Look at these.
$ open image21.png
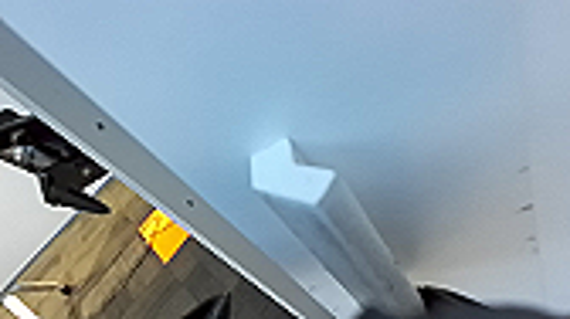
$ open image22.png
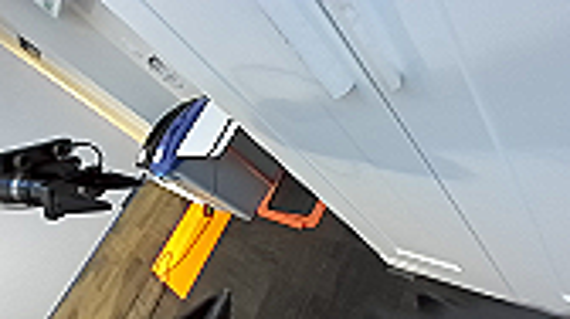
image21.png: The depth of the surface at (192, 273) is 1.68 m.
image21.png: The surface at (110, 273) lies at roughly 2.09 m from the camera.
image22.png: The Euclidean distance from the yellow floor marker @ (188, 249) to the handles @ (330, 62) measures 1.91 m.
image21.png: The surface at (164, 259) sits 1.88 m from the camera.
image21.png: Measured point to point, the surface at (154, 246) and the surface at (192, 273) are 0.50 m apart.
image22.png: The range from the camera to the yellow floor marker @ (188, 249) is 2.02 m.
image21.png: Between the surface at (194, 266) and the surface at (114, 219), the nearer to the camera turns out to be the surface at (194, 266).
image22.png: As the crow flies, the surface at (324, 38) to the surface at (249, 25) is 0.11 m.
